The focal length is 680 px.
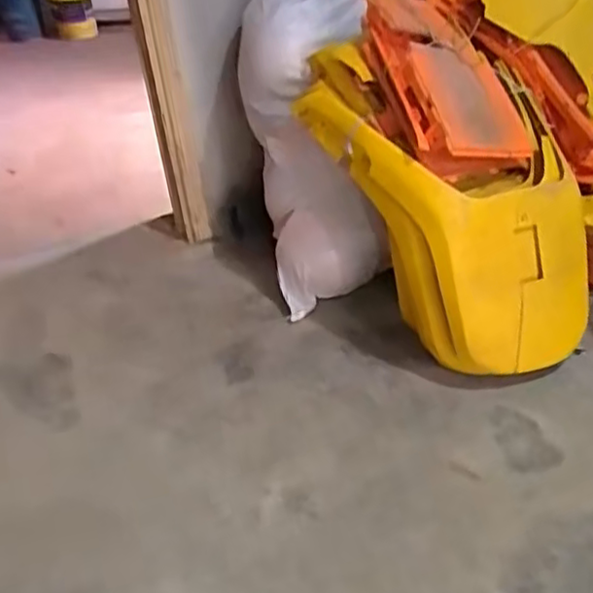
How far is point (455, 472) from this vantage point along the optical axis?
1106 millimetres

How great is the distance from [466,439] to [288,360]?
0.42 meters

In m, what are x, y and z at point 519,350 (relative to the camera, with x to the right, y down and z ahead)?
(0.444, 0.107, 1.330)

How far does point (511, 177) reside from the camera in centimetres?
136.7

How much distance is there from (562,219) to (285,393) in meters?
0.62

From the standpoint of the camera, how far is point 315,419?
1.23 m

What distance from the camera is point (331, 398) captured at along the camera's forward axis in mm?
1302

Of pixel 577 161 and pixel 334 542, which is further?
pixel 577 161

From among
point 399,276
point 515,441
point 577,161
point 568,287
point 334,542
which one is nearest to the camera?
point 334,542

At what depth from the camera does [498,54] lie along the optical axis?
159.3 cm

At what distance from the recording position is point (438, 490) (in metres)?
1.08

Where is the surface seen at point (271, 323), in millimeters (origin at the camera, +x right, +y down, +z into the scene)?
(-58, 64, 1638)

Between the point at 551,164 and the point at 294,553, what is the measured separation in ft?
2.85

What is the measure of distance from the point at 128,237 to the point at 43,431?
31.46 inches

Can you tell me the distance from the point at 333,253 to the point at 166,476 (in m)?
0.71

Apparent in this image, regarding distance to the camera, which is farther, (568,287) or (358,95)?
(358,95)

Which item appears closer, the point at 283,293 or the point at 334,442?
the point at 334,442

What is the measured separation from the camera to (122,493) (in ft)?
3.88

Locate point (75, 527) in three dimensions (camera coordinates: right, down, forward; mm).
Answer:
(-364, 382, 1141)

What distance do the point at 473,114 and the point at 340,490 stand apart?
737 millimetres

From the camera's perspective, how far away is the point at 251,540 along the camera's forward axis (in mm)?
1031

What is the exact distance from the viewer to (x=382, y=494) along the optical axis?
1097mm

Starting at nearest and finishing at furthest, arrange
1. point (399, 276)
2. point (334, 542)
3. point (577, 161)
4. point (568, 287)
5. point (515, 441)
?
point (334, 542) < point (515, 441) < point (568, 287) < point (399, 276) < point (577, 161)
